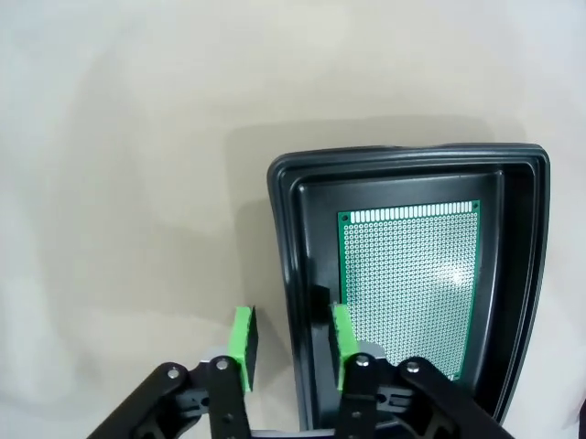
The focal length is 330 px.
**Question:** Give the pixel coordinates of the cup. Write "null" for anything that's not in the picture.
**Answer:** null

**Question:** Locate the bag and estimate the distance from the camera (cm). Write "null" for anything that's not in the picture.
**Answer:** null

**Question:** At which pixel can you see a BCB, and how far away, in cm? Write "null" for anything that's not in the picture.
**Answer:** (409,280), 16.7 centimetres

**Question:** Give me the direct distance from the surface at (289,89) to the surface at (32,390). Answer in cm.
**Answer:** around 27.6 centimetres

